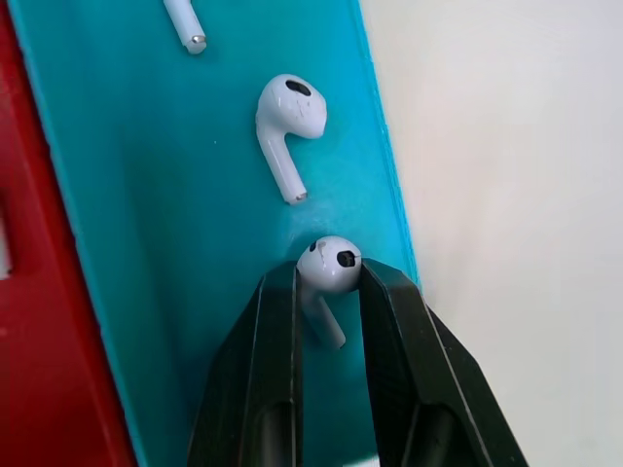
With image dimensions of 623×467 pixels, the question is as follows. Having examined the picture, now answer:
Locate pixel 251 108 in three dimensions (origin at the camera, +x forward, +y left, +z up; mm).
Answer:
(109, 15, 35)

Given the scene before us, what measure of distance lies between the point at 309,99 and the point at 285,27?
0.029 m

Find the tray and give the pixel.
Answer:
(176, 224)

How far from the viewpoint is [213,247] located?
0.354ft

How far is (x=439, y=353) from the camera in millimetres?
64

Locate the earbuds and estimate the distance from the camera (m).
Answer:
[289, 121], 0.098 m

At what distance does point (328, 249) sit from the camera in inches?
3.57

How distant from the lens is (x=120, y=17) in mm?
102

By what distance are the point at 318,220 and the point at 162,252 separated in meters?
0.045

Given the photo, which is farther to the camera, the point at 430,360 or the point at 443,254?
the point at 443,254

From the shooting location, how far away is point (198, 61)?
0.107 meters

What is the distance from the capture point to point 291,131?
0.103m

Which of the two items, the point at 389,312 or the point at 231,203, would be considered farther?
the point at 231,203

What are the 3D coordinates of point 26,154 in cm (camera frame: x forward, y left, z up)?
(7.9, 5.8, 1.6)

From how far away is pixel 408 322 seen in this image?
0.223 feet

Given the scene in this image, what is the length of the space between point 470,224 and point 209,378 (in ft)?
0.336

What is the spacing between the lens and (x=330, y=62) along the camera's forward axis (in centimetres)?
11.3

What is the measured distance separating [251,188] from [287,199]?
0.011 m
